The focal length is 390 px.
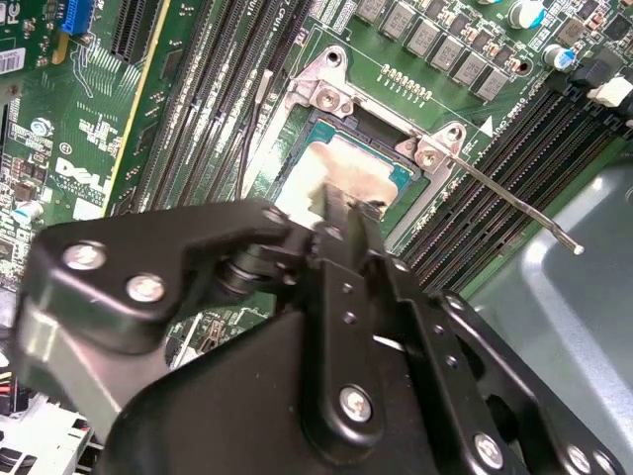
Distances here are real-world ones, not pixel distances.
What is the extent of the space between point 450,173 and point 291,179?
67mm

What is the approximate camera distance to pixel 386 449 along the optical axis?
6.5 centimetres

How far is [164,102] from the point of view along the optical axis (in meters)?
0.147

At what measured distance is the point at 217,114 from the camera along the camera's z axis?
0.155 metres

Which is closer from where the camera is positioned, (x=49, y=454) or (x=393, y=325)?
(x=393, y=325)

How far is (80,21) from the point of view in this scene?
0.444 ft

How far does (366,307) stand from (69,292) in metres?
0.058

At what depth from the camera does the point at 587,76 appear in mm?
126

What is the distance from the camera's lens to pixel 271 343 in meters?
0.074

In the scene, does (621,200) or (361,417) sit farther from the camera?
(621,200)

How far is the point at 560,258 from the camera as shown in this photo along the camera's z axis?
0.169 m

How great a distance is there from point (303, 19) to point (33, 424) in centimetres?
26.3

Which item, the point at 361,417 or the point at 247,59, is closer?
the point at 361,417

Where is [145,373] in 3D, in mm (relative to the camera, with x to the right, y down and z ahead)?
(-28, 22, 63)

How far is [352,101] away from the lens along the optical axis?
0.484ft

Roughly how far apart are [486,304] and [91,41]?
20.4 cm

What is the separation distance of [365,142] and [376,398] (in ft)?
0.366

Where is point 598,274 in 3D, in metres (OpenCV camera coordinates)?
(0.110, 0.015, 0.150)

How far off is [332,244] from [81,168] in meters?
0.127

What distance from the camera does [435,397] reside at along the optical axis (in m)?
0.075

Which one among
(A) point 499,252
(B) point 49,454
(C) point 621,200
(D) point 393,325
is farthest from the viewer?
(B) point 49,454

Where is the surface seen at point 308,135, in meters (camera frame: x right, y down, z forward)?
(-0.003, -0.040, 0.155)

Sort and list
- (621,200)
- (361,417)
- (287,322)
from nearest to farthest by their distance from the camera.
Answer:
(361,417) → (287,322) → (621,200)
